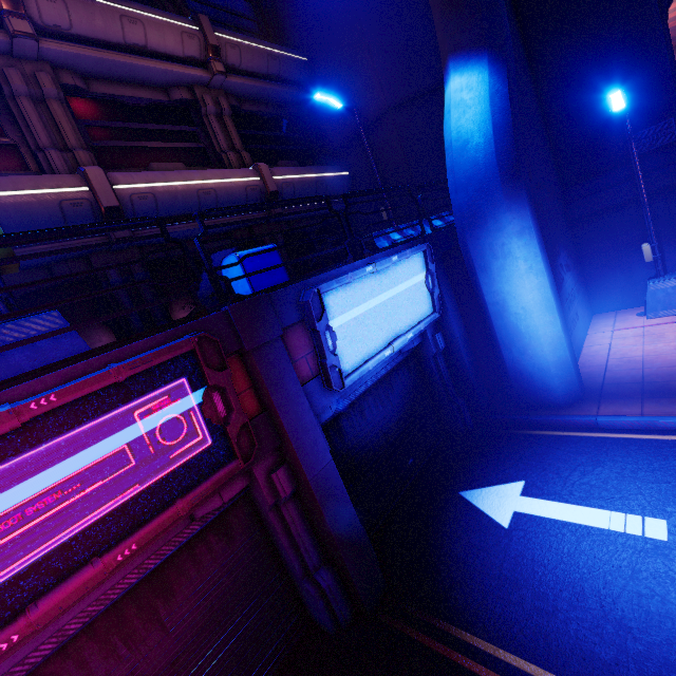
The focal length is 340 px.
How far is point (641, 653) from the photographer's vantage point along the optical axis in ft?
11.4

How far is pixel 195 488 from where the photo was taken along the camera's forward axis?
343cm

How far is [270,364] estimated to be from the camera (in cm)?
438

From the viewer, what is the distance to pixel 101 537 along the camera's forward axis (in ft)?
9.43

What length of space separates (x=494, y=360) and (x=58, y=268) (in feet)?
38.5

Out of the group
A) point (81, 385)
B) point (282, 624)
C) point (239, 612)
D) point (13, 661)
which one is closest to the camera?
point (81, 385)

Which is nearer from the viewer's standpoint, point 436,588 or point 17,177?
point 436,588

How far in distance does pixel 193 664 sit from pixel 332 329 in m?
4.45

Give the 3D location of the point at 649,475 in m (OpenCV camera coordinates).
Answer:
(4.95, 2.19, 5.38)

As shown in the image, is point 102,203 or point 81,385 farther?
point 102,203

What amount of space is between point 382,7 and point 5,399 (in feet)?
52.4

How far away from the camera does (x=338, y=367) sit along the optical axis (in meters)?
4.95

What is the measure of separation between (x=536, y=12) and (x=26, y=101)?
14343mm

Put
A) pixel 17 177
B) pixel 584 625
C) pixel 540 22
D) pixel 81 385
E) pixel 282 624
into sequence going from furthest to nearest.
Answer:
pixel 540 22
pixel 17 177
pixel 282 624
pixel 584 625
pixel 81 385

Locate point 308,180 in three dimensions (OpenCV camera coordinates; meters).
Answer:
(-1.10, -5.99, 12.82)

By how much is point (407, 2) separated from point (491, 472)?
50.9 feet

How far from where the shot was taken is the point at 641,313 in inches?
415

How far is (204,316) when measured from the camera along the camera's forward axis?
411 cm

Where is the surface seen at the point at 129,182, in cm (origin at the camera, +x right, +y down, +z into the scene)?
(-521, -389, 844)

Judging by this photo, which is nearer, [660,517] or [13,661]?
[13,661]

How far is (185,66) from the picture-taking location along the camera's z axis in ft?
34.0

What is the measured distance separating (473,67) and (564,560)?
10007 mm

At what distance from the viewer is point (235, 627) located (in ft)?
14.5
